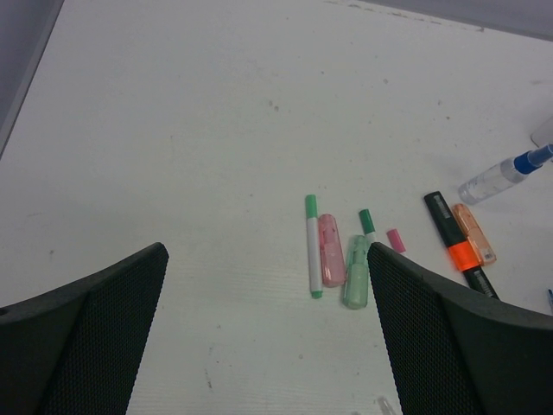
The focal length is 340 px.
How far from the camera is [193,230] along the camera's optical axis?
38.5cm

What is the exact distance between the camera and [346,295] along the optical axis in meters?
0.380

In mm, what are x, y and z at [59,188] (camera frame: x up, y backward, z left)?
(25, -375, 251)

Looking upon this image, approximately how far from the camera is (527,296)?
1.401 ft

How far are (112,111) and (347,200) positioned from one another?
1.035 feet

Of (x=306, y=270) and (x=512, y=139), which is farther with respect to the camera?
(x=512, y=139)

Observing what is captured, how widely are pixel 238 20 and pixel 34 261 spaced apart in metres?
0.417

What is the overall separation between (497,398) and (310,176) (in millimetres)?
374

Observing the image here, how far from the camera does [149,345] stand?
33.9 centimetres

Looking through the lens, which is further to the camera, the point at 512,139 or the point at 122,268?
the point at 512,139

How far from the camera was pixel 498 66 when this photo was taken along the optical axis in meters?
0.560

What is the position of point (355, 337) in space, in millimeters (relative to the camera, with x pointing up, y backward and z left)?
(-142, -375, -82)

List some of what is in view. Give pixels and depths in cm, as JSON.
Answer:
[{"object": "green-capped pen", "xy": [313, 245], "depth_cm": 39.5}, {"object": "small orange highlighter", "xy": [475, 233], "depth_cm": 43.0}, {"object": "pink highlighter", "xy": [330, 251], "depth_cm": 39.1}, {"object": "green highlighter", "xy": [356, 273], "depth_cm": 38.8}]

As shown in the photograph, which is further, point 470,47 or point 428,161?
point 470,47

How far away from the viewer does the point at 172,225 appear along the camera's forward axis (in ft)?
1.256

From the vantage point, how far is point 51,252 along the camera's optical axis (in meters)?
0.352

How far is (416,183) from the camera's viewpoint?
455 mm

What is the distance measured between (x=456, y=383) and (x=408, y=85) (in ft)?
1.691
